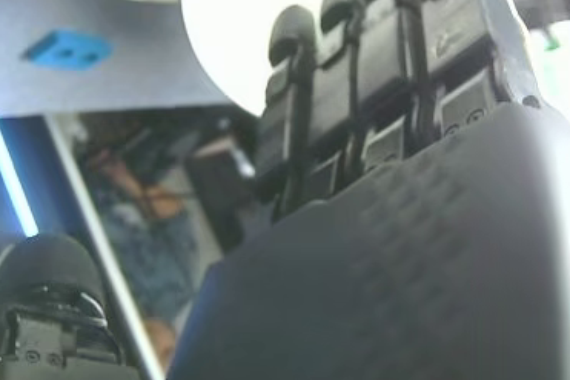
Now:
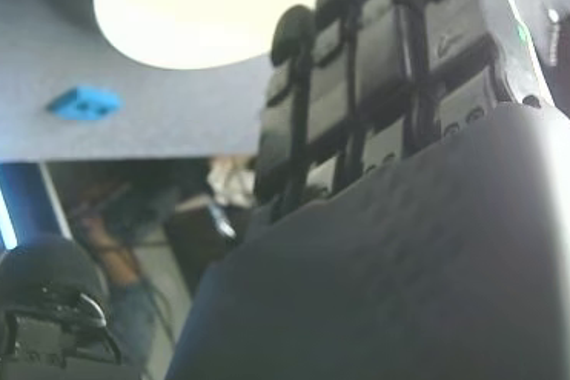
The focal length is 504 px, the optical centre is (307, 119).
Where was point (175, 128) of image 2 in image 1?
[182, 76]
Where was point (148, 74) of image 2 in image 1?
[139, 13]
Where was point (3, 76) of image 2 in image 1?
out of view
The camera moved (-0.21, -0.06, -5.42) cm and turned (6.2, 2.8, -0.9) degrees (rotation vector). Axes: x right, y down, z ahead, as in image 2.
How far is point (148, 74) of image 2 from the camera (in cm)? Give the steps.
In image 1: (139, 13)
Lens distortion: small
Without the rotation = (139, 13) rotated by (-6.2, -2.8, 0.9) degrees = (116, 65)
Parallax in x = 116 - 148 = -32 px
Pixels from centre = 116 - 307 = -191 px
Depth = (focal length * move right - pixels from centre * move ahead) / parallax = (504 * (-0.21) - (-191) * (-5.42)) / (-32) = (-105.84 - 1035.22) / (-32) = -1141.06 / (-32) = 35.7 cm
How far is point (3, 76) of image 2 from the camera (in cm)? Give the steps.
In image 1: out of view, so can't triangulate
Depth: about 27.8 cm
